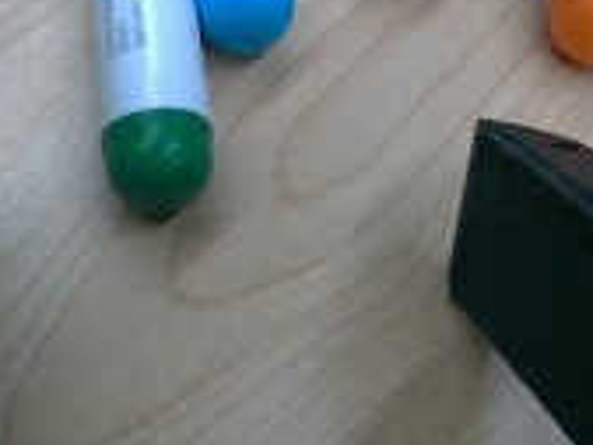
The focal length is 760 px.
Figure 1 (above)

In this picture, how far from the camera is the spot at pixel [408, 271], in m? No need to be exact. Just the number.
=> 0.11
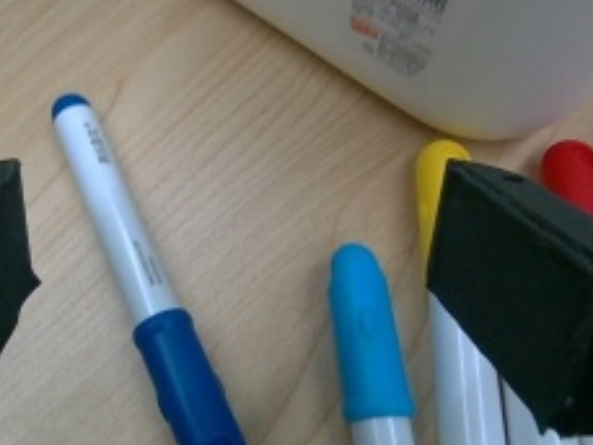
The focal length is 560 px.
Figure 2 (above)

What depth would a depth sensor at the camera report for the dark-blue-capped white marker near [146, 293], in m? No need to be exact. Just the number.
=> 0.16
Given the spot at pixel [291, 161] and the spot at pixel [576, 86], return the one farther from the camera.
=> spot at pixel [291, 161]
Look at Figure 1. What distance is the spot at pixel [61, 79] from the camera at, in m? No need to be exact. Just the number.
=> 0.11
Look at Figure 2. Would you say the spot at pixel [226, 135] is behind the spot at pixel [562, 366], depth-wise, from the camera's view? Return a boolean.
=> True
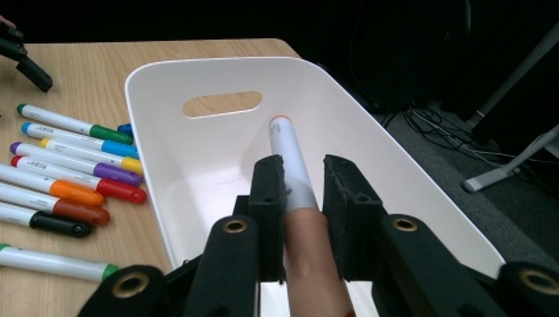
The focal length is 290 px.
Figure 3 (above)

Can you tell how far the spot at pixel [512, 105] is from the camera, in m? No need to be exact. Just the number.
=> 1.68
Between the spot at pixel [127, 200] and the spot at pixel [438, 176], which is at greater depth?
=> spot at pixel [438, 176]
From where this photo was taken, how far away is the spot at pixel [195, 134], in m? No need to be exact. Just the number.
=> 0.29
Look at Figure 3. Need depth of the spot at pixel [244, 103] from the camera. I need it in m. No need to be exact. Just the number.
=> 0.45
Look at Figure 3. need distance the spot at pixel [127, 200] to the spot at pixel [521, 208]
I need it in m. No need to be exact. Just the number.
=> 1.96
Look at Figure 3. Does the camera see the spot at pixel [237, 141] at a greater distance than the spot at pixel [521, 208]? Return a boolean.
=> False
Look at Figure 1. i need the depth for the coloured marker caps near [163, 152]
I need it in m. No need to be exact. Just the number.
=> 0.09
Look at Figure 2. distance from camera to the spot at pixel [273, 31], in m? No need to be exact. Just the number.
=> 0.22
